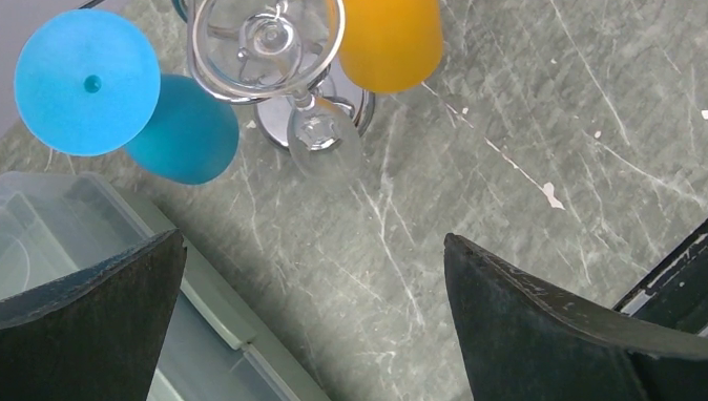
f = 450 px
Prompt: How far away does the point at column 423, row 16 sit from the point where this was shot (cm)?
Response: The depth is 30.3 centimeters.

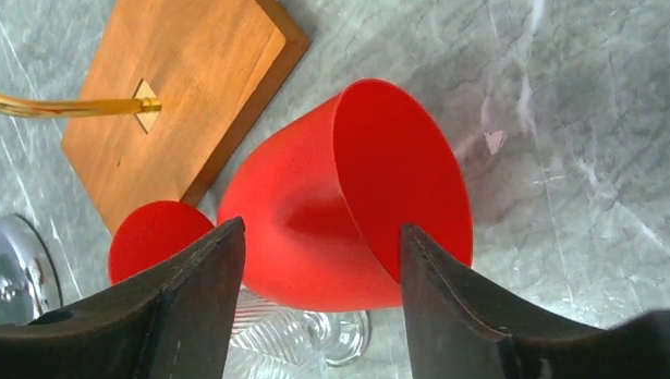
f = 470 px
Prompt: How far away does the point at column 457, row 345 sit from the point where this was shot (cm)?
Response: The depth is 7.6 centimeters.

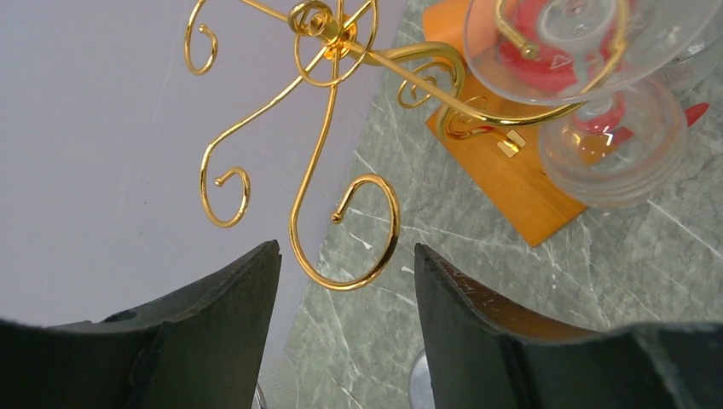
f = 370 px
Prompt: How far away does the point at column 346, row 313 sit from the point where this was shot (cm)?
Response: The depth is 58.1 centimeters.

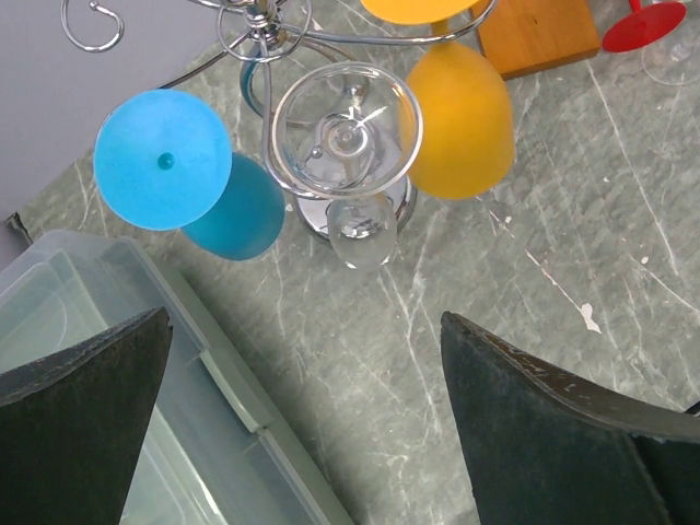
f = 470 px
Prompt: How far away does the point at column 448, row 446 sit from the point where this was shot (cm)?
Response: The depth is 51.0 centimeters.

